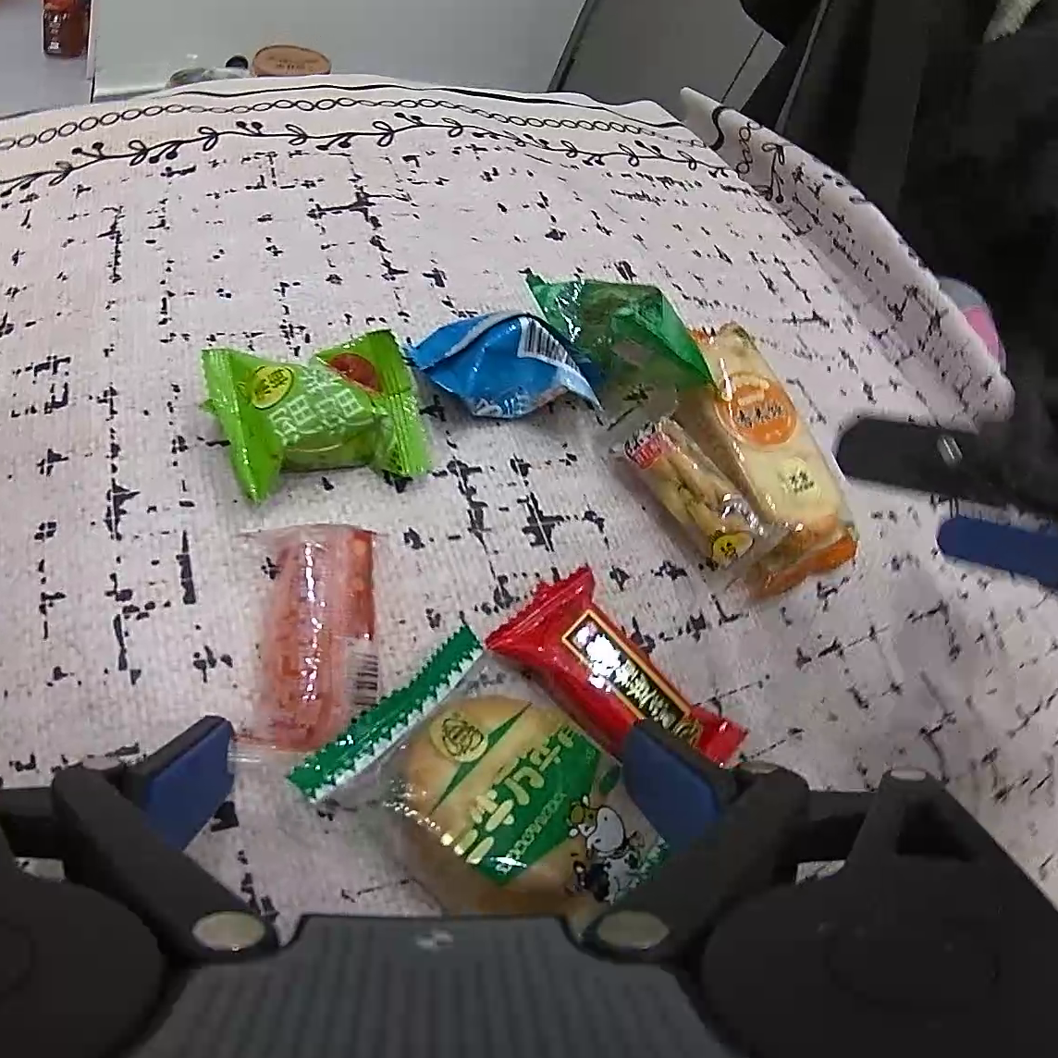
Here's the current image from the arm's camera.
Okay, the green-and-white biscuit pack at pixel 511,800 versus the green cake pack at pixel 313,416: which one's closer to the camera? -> The green-and-white biscuit pack is the nearer one.
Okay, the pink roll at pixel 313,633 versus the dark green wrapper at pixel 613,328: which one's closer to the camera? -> The pink roll is the nearer one.
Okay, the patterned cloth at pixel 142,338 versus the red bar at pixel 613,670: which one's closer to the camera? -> The red bar is the nearer one.
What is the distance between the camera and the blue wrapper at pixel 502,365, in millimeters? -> I'd estimate 194 mm.
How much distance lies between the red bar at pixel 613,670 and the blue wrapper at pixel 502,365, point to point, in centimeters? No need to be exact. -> roughly 9 cm
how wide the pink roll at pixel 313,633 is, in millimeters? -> Around 27 mm, I'd say.
